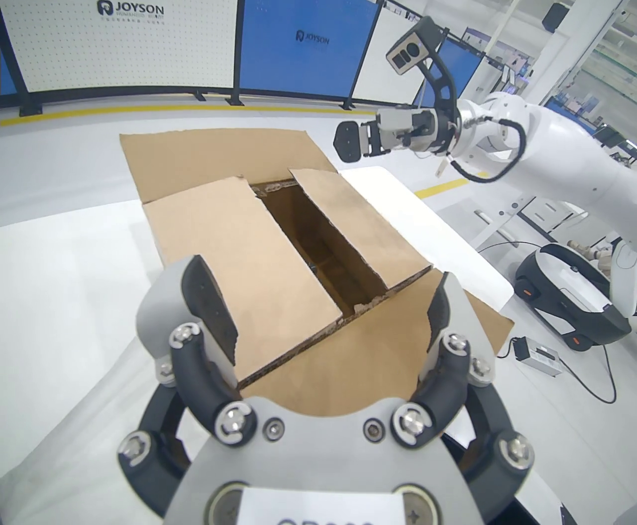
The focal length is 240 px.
Seen from the camera, the point at <566, 392> lies further off than the point at <229, 370> by about 1.1 m.
The estimated depth of the point at <362, 162> from the camera is 2.2 m.
The point at <240, 79> sits 2.0 m from the camera.
Looking through the camera, the point at <96, 202> is about 1.1 m away.
The point at <339, 169> appears at a camera distance of 2.0 m.
The vector from the point at <339, 169> to the point at <566, 392> has a length of 2.1 m.
